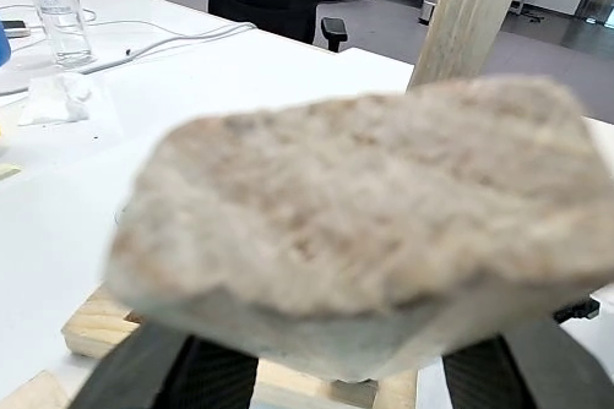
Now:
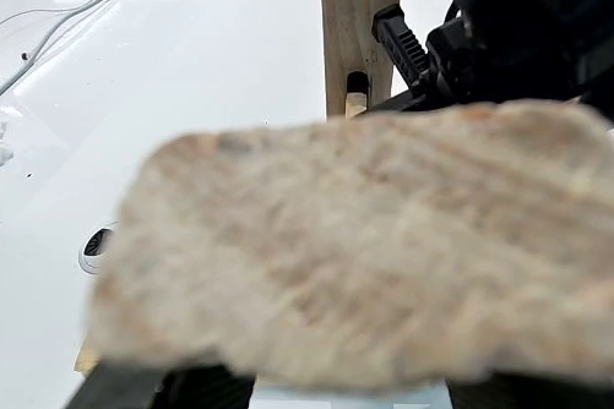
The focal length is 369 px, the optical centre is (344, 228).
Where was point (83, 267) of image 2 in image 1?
[116, 217]
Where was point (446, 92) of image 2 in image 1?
hidden
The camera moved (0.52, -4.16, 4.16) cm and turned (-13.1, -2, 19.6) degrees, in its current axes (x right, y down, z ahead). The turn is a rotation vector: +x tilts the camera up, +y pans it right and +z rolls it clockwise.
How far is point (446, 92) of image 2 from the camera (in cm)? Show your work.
Match in image 1: hidden, so can't triangulate
Estimated depth: about 14.3 cm
